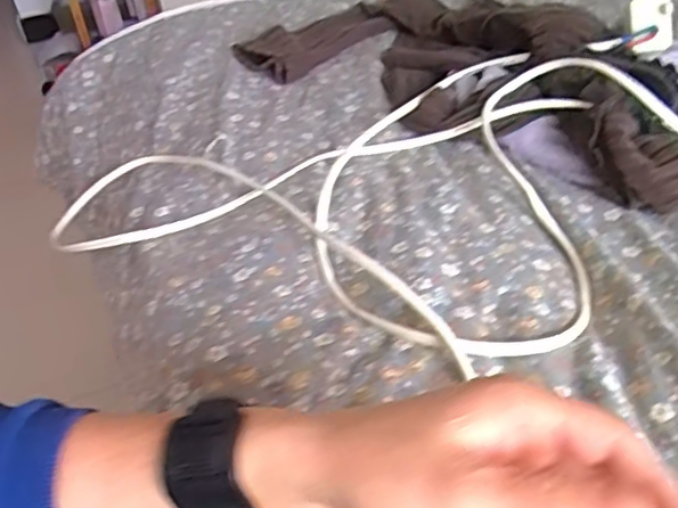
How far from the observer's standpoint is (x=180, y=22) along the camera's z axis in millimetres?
899

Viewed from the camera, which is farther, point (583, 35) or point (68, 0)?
point (68, 0)

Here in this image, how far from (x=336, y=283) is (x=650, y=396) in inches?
8.48

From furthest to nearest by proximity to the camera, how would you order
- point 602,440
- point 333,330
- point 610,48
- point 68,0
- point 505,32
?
point 68,0
point 505,32
point 610,48
point 333,330
point 602,440

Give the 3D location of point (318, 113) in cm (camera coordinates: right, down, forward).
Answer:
(-2.1, -14.4, 67.8)

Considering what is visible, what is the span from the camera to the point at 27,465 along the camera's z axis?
0.967ft

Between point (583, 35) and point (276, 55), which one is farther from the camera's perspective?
point (276, 55)

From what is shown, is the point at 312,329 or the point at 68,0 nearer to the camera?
the point at 312,329

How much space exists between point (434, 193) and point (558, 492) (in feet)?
1.19

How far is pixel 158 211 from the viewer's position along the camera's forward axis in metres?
0.58

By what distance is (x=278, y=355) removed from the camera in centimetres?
42.5

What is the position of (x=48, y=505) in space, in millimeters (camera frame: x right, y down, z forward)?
(-129, 112, 295)

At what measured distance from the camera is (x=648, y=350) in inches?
16.67

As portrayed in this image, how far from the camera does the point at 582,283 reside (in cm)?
49.1

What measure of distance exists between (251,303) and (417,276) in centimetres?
11.8

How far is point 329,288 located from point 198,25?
56.3cm

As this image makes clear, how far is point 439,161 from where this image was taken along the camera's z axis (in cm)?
61.1

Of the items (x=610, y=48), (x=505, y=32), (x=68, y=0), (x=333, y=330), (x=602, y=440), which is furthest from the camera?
(x=68, y=0)

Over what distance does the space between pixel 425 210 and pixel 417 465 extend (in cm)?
32.2

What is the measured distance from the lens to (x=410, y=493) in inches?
9.28

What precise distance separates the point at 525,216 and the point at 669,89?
0.21 m

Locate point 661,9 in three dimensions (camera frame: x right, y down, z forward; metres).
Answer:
(0.307, -0.233, 0.637)

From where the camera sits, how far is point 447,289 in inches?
18.32
